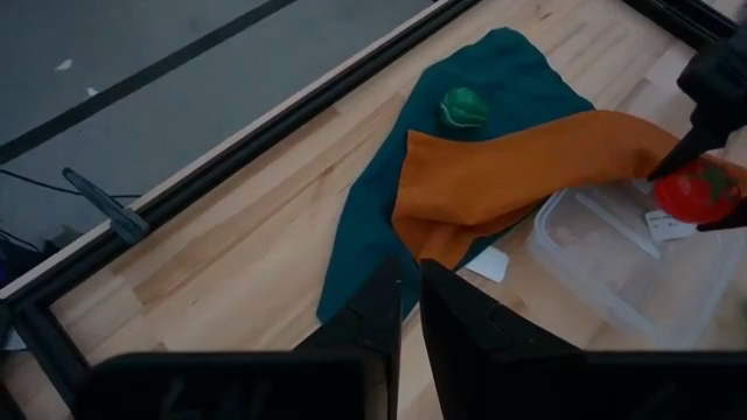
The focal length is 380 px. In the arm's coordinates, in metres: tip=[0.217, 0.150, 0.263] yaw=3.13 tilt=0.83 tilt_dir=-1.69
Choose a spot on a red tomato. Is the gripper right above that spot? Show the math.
Red tomato: at (698, 193)
Going straight down, the gripper lands at: (356, 366)
Offset right in the picture ≈ 0.270 m
Offset up in the picture ≈ 0.120 m
Picture right, in the arm's axes = (cos(yaw), sin(yaw)) = (cos(3.13), sin(3.13)) = (-1.000, 0.012)
Picture up, in the arm's axes = (-sin(yaw), cos(yaw)) = (-0.012, -1.000)
Move = offset right * picture right + offset up * picture up = 0.270 * (-1.000, 0.012) + 0.120 * (-0.012, -1.000) = (-0.271, -0.117) m
New position = tip + move = (0.217, 0.150) + (-0.271, -0.117) = (-0.054, 0.033) m
Distance to move = sqrt((-0.271)^2 + (-0.117)^2) = 0.295 m
Lined up (within 0.02 m)? 0.295 >= 0.02, so no
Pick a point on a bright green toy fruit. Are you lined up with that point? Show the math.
Bright green toy fruit: at (462, 105)
Going straight down, the gripper lands at: (356, 366)
Offset right in the picture ≈ 0.114 m
Offset up in the picture ≈ 0.275 m
Picture right, in the arm's axes = (cos(yaw), sin(yaw)) = (cos(3.13), sin(3.13)) = (-1.000, 0.012)
Picture up, in the arm's axes = (-sin(yaw), cos(yaw)) = (-0.012, -1.000)
Move = offset right * picture right + offset up * picture up = 0.114 * (-1.000, 0.012) + 0.275 * (-0.012, -1.000) = (-0.117, -0.274) m
New position = tip + move = (0.217, 0.150) + (-0.117, -0.274) = (0.100, -0.124) m
Distance to move = sqrt((-0.117)^2 + (-0.274)^2) = 0.298 m
Lined up (within 0.02 m)? 0.298 >= 0.02, so no
